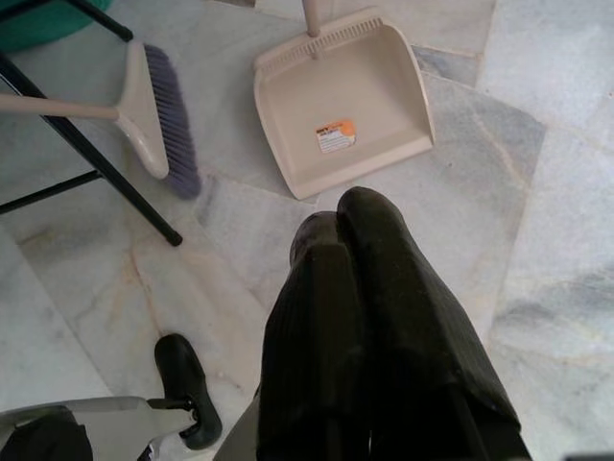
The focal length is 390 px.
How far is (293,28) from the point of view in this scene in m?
0.720

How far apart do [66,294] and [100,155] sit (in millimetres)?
344

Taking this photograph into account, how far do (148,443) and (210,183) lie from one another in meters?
0.419

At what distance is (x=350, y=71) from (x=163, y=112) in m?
0.334

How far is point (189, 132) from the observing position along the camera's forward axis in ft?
2.386

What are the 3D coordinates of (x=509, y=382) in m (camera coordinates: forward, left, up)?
(0.620, -0.321, -0.252)

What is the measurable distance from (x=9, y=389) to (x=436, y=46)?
1.011 meters

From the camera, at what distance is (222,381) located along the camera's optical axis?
26.45 inches

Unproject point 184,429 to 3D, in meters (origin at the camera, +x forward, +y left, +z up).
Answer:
(0.612, 0.198, -0.324)

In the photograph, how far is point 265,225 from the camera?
0.689m

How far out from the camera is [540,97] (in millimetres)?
653

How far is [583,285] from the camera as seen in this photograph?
0.617 metres

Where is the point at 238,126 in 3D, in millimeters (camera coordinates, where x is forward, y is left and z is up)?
(715, 131, 183)

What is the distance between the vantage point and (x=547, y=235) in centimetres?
63.1

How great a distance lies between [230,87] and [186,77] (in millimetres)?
96

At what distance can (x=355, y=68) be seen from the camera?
2.226 feet

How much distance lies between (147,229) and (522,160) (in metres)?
0.671

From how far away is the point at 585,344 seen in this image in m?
0.609
